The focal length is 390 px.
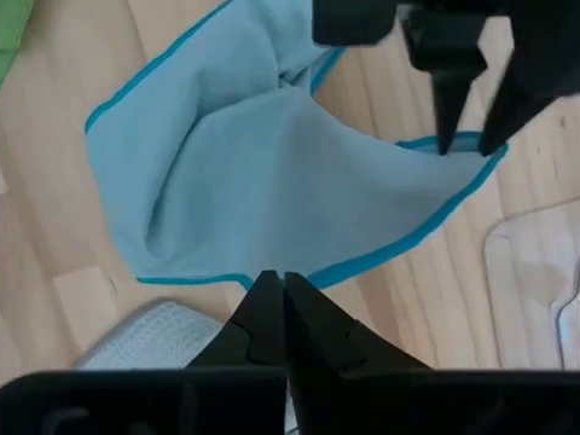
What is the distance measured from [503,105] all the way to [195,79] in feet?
0.646

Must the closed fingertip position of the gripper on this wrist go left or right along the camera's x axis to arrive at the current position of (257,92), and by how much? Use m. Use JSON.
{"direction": "left", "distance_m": 0.024}

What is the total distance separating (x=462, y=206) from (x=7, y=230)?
0.385 metres

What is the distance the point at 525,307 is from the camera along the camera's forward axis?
0.386 m

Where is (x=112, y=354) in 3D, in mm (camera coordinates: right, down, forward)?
(-149, 115, 313)

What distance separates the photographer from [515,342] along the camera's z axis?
0.389 m

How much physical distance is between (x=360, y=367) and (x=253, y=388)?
2.9cm

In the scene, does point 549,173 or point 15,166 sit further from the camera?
point 549,173

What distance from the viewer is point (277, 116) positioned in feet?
0.979

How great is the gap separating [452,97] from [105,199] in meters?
0.256

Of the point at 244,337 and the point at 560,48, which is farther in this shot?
the point at 560,48

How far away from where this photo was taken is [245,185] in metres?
0.308

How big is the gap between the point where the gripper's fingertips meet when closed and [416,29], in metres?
0.139

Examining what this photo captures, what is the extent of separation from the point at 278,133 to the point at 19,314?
0.260 m

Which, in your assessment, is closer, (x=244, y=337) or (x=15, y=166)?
(x=244, y=337)

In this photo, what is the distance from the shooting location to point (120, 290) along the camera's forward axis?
31.6cm

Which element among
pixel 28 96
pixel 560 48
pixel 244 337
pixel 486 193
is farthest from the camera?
pixel 486 193

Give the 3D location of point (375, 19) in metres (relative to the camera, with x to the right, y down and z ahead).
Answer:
(0.034, -0.081, 0.164)

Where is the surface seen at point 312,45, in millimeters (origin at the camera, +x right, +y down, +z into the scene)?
(16, -131, 302)

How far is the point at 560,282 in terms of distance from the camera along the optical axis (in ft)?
1.275

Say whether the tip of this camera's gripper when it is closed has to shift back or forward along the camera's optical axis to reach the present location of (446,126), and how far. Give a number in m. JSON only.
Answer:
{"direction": "forward", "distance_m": 0.116}

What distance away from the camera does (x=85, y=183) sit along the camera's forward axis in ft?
0.986

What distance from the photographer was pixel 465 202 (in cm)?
36.1

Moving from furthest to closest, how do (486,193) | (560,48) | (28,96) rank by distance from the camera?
(486,193)
(28,96)
(560,48)

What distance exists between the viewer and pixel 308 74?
12.02 inches

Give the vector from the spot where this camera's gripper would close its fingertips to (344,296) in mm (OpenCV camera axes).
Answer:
(48, 51, 243)
